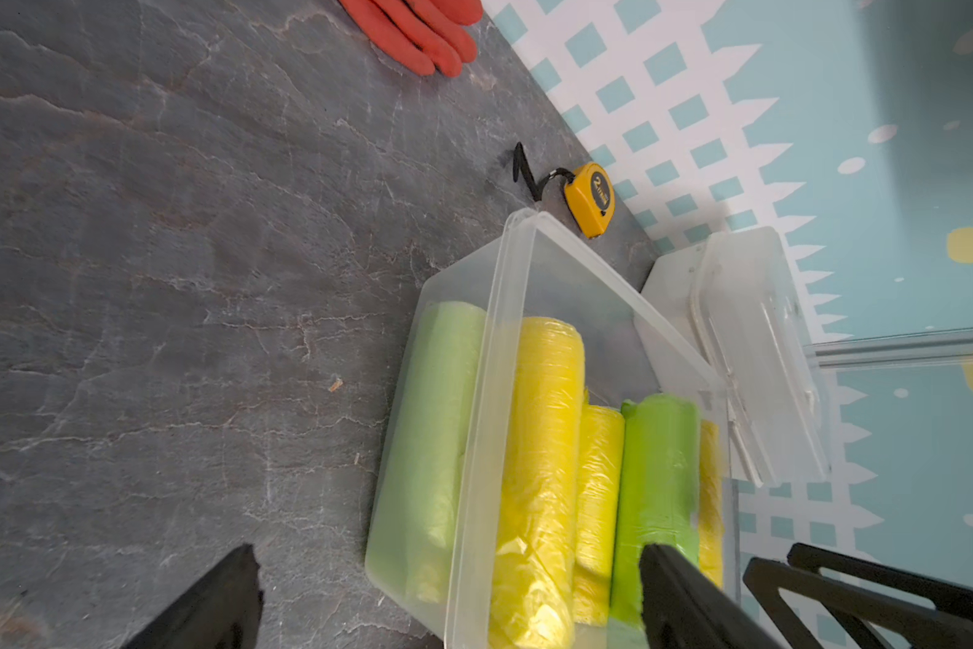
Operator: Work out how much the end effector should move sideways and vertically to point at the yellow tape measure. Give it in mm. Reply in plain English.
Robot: Adjust 137 millimetres to the right and 28 millimetres up.
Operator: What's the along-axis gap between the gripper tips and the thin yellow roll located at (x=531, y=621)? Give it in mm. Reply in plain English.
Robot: About 37 millimetres.
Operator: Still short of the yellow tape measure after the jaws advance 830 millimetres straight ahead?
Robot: No.
